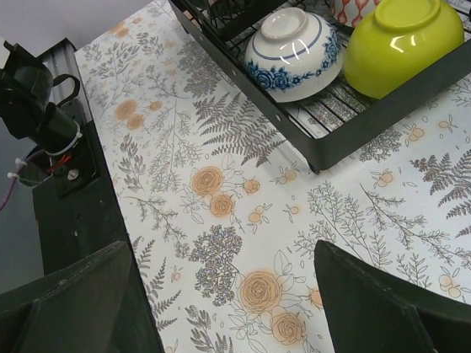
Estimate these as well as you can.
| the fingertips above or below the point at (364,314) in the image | above |
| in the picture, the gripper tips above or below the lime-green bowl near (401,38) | below |
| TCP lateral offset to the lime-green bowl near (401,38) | right: 6.2 inches |
